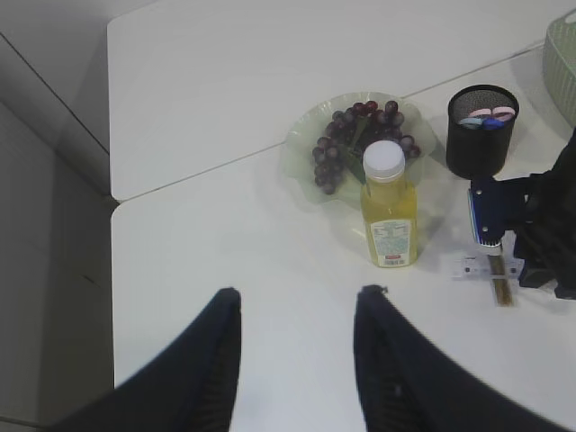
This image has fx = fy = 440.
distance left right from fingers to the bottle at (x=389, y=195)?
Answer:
Best guess: 10.0 cm to the right.
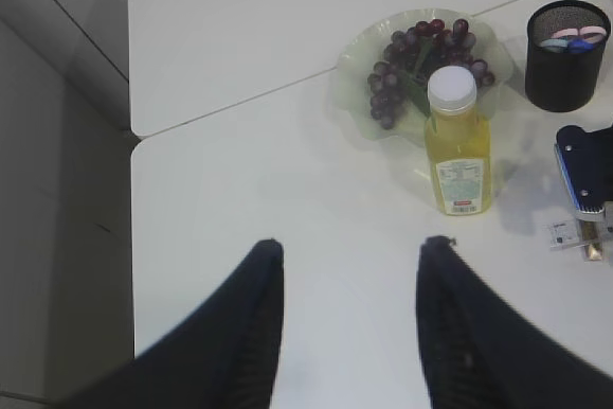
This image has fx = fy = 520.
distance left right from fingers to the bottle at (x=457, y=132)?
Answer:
Best guess: 9.9 cm to the right.
